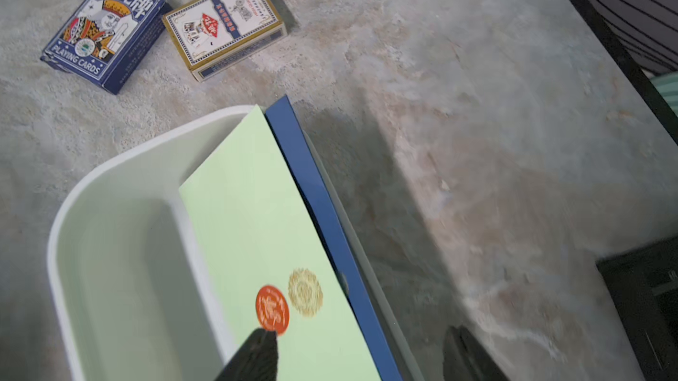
Someone sees this photo reflected in a mirror. Which half, right or left, should they look at to find the box at [112, 29]?
Answer:
right
If this photo were rotated 180 degrees, which side would the box at [112, 29] be on, right or left?
Answer:
right
